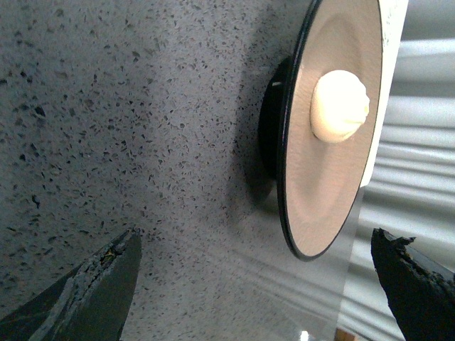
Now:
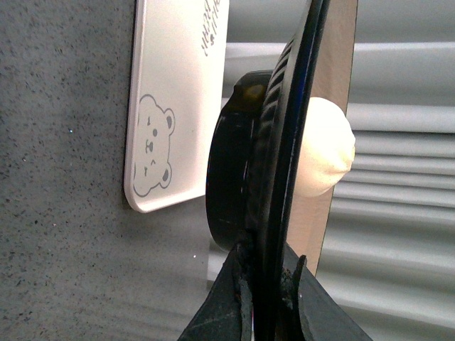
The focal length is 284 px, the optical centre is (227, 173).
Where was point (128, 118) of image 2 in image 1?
hidden
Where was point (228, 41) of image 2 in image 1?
[401, 38]
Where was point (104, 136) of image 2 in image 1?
hidden
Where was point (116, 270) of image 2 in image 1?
hidden
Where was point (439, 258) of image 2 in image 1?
out of view
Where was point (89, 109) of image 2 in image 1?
hidden
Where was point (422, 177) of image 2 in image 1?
out of view
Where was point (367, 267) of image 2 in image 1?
out of view
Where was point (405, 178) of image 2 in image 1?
out of view
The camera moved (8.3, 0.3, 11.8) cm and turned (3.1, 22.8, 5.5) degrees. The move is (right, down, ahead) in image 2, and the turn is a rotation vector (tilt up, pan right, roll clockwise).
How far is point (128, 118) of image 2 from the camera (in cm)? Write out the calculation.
Same point in image 1: hidden, so can't triangulate
Depth by eye ≈ 28.4 cm
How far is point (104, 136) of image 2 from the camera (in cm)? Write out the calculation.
Same point in image 1: hidden, so can't triangulate
Depth by eye ≈ 25.5 cm
